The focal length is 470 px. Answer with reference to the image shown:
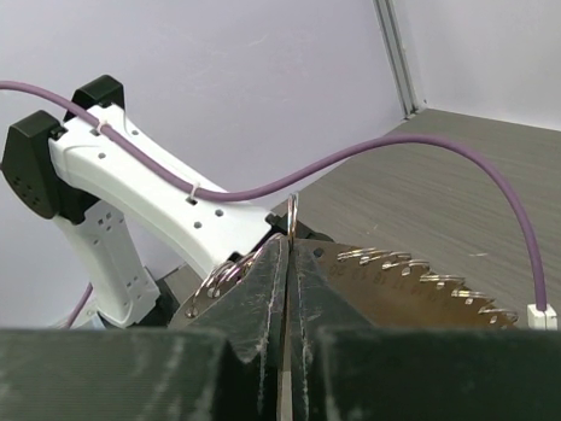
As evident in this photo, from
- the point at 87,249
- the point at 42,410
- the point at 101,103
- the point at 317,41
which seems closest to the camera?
the point at 42,410

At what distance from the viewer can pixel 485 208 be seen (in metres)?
0.724

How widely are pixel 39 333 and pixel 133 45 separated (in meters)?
0.873

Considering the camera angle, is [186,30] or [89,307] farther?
[89,307]

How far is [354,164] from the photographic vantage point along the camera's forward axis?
0.995 meters

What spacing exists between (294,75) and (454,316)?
78.5 centimetres

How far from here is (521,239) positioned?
0.640 meters

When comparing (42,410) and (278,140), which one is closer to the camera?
(42,410)

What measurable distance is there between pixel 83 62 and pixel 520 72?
77.2 centimetres

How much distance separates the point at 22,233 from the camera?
83.5 centimetres

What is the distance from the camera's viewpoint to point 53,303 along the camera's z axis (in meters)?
0.901

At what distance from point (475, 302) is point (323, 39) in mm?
812

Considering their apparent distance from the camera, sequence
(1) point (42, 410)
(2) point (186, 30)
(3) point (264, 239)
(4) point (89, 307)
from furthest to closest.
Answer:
(4) point (89, 307)
(2) point (186, 30)
(3) point (264, 239)
(1) point (42, 410)

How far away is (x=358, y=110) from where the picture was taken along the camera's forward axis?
1.096m

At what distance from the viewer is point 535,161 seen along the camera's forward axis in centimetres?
77.2

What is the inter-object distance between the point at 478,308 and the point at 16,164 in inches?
14.53

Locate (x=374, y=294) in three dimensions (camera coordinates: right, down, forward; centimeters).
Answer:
(5.9, 5.3, 29.4)

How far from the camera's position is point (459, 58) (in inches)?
37.35

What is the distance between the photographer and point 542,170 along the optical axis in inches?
29.24

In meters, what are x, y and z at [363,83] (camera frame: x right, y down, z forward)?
(0.193, -0.293, 1.079)

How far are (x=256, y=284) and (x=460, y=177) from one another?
0.778 meters

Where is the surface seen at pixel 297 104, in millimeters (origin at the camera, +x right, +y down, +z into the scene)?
(37, -229, 1013)

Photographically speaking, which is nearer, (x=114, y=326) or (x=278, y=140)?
(x=114, y=326)
